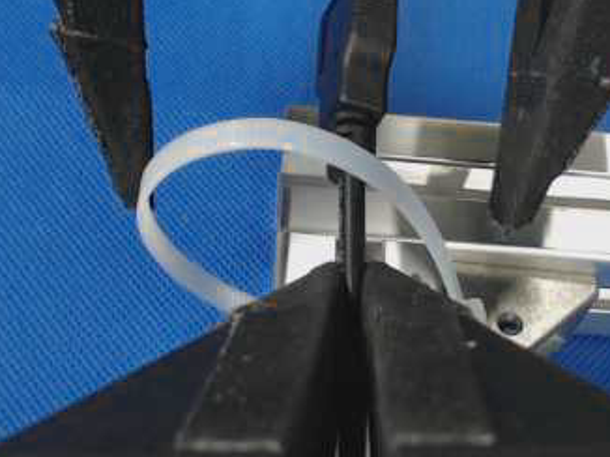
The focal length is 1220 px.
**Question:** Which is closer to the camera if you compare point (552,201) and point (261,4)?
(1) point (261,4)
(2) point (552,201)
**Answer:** 2

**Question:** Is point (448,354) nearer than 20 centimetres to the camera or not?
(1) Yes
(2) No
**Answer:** 1

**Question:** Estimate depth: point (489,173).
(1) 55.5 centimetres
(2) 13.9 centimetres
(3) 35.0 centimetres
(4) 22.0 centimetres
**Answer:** 4

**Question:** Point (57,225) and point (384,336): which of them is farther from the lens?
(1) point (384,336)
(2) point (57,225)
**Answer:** 2

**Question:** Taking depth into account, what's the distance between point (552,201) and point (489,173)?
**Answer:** 1.3 centimetres.

